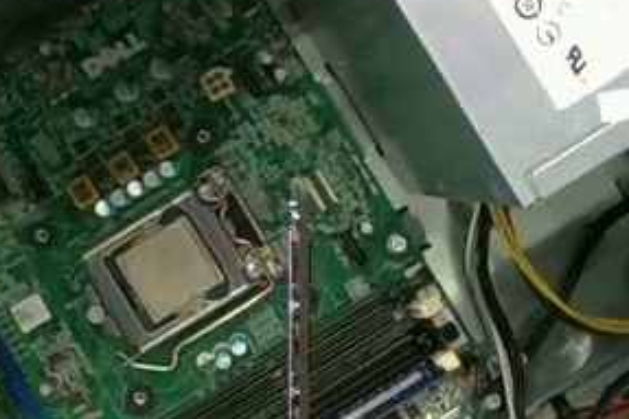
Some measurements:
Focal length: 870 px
### Which half of the picture (right or left) would you mask so that the CPU socket @ (169, 273) disappears?
left

### I want a half-size crop that includes the part of the green motherboard @ (58, 229). Which half do I discard, right or left?
right

### Suppose the picture is shown in a mirror. Does the green motherboard @ (58, 229) then appear on the left?
no

